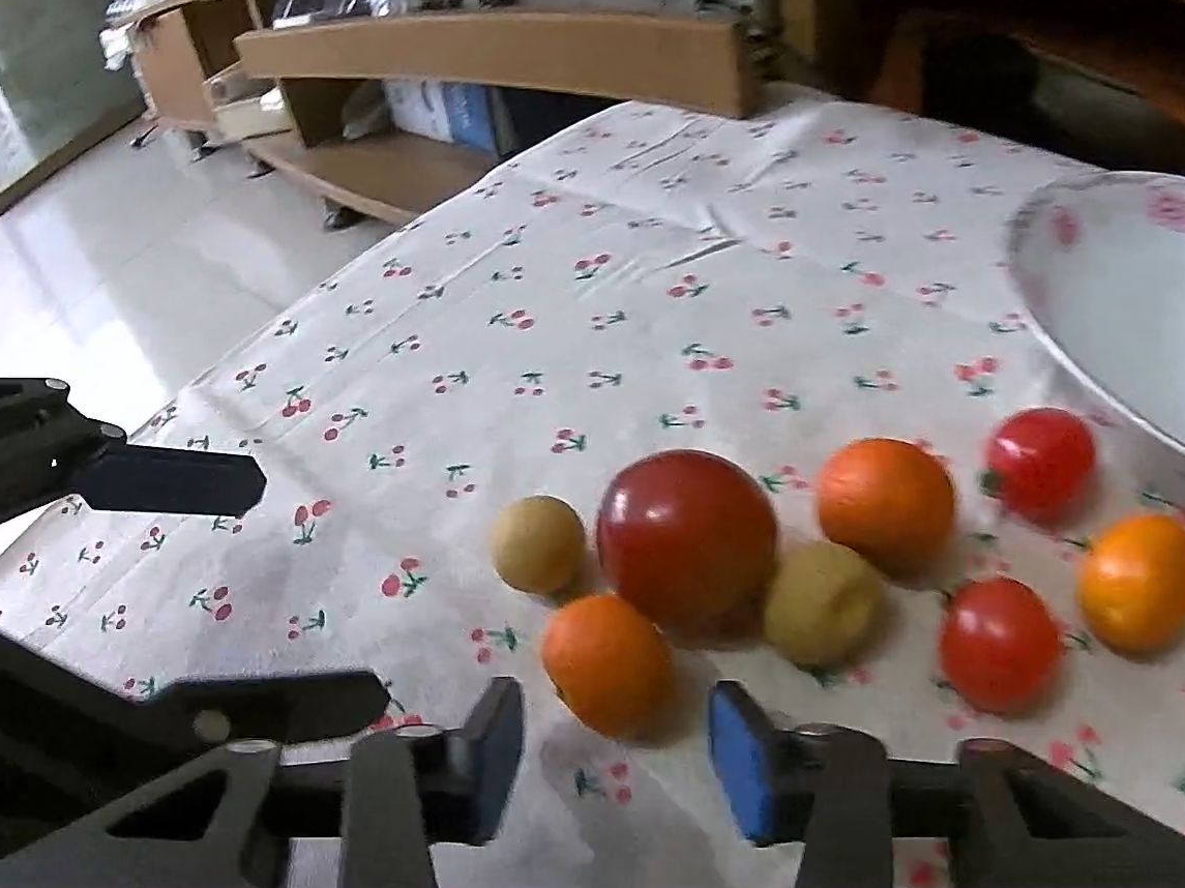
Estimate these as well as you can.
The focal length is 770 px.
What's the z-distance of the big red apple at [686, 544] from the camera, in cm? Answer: 16.8 cm
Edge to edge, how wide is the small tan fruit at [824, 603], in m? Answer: 0.027 m
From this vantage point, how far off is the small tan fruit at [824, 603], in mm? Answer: 167 mm
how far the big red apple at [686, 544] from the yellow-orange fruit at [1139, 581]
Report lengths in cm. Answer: 10.8 cm
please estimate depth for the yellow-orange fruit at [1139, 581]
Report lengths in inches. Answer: 5.8 in
